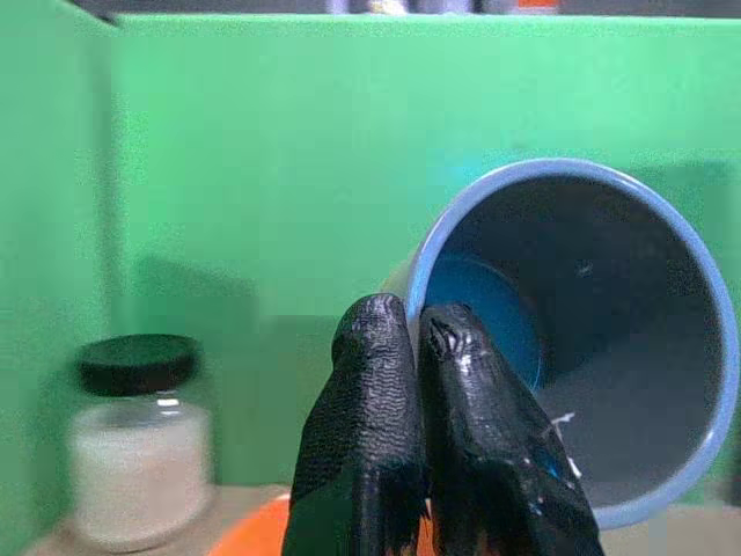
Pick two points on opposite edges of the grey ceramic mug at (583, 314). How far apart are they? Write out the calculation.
Actual size ≈ 6.8 cm
Edges: (461, 194), (719, 448)
Size in pixels = √((719 - 461)² + (448 - 194)²) = 362 px
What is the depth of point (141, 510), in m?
0.377
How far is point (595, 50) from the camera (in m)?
0.407
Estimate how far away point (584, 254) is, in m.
0.126
